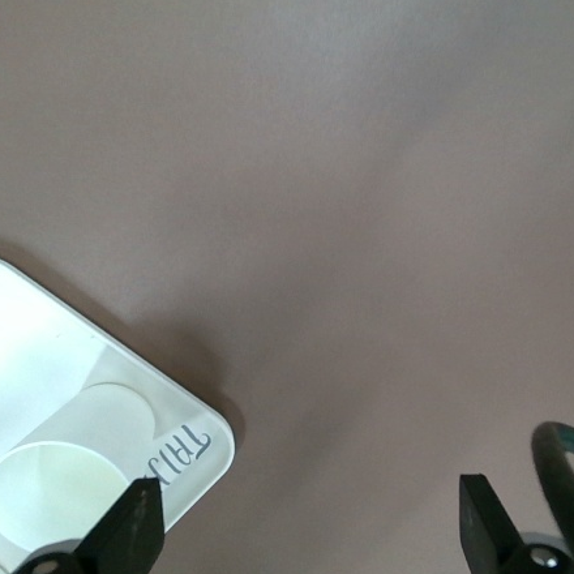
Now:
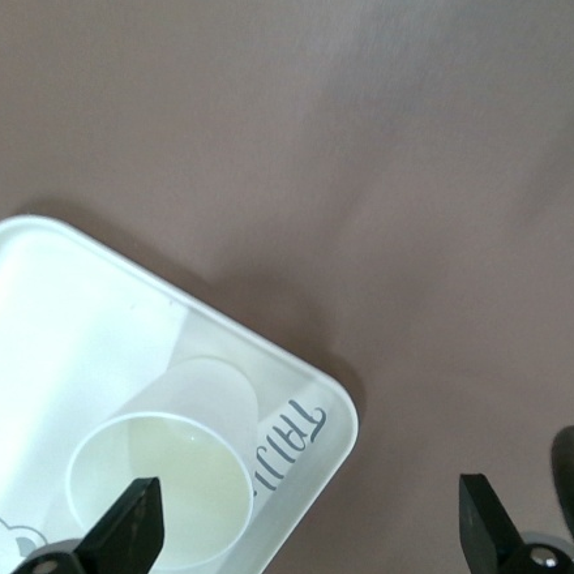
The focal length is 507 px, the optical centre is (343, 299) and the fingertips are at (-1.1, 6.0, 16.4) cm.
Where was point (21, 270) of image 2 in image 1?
out of view
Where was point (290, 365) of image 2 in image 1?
[184, 399]
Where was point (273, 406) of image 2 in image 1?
[168, 427]
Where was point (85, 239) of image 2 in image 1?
[21, 277]
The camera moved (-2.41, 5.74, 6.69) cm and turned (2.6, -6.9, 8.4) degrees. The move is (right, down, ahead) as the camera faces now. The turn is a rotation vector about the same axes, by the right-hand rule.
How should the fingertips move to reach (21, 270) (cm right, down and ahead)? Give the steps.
In image 1: out of view, so can't triangulate
Depth by eye ≈ 26.3 cm
Right of the camera ≈ -16.9 cm
Down from the camera ≈ -1.5 cm
From the fingertips = (right, down, depth) - fingertips = (-16.9, -1.5, 26.3) - (-1.1, 6.0, 16.4) = (-15.8, -7.5, 9.9) cm
Would closing now pinch that exact spot? no
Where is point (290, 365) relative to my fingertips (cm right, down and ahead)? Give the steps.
In image 1: (184, 399)
Lens distortion: small
With the camera's turn undone = (184, 399) rotated by (-2.6, 6.9, -8.4) degrees = (265, 437)
Parallax in y = 437 - 365 = 72 px
Pixels from centre = 437 - 299 = 138 px
Depth = (focal length × move down - pixels from centre × move ahead) / parallax = (507 × 5.74 - 138 × 6.69) / 72 = (2910.18 - 923.22) / 72 = 1986.96 / 72 = 27.6 cm
Right of the camera = (x - centre x) × depth / focal length = (290 - 343) × 27.6 / 507 = -2.9 cm
Down from the camera = (y - centre y) × depth / focal length = (365 - 299) × 27.6 / 507 = 3.6 cm
From the fingertips = (right, down, depth) - fingertips = (-2.9, 3.6, 27.6) - (-1.1, 6.0, 16.4) = (-1.8, -2.4, 11.2) cm
Would closing now pinch that exact spot? no
